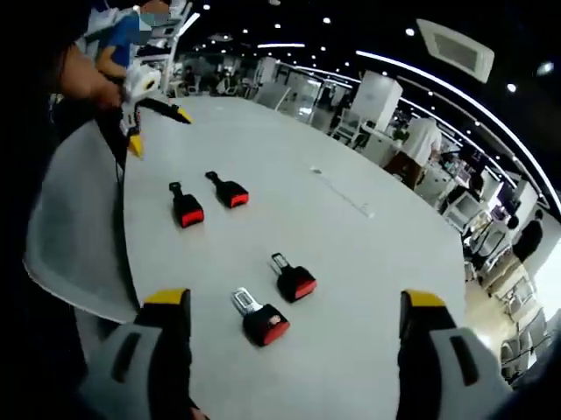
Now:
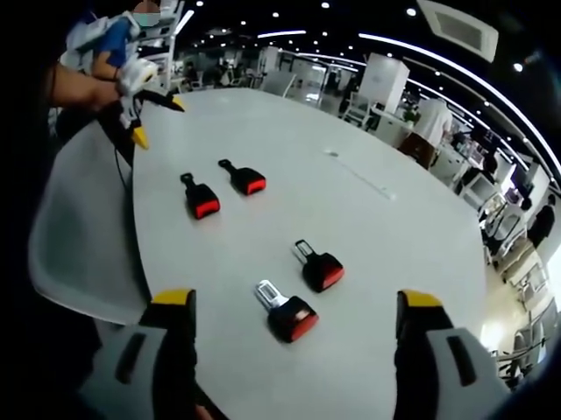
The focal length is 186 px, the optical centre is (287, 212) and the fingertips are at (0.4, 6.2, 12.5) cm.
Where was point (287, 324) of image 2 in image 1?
[261, 330]
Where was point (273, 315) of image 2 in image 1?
[248, 320]
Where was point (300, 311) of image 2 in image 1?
[272, 318]
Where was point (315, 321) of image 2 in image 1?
[286, 328]
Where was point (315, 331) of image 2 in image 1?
[286, 337]
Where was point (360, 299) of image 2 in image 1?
[332, 310]
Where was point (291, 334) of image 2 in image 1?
[263, 339]
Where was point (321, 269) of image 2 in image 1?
[294, 281]
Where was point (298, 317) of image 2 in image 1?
[270, 323]
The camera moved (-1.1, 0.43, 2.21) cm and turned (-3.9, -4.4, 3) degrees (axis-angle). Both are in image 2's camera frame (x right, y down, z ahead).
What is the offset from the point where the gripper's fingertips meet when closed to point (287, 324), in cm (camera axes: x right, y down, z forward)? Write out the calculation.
Match in image 1: (261, 330)
Lens distortion: too large to triangulate
Depth ≈ 18.0 cm
Right of the camera ≈ 0.1 cm
Down from the camera ≈ 12.6 cm
From the fingertips = (right, down, depth) − fingertips = (0.1, 12.6, 18.0) − (0.4, 6.2, 12.5) = (-0.3, 6.4, 5.5) cm
Would closing now pinch that exact spot? no
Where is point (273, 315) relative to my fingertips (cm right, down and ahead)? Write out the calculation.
Match in image 1: (248, 320)
Lens distortion: too large to triangulate
Depth ≈ 19.2 cm
Right of the camera ≈ -1.6 cm
Down from the camera ≈ 12.0 cm
From the fingertips = (right, down, depth) − fingertips = (-1.6, 12.0, 19.2) − (0.4, 6.2, 12.5) = (-2.0, 5.8, 6.7) cm
Would closing now pinch that exact spot? no
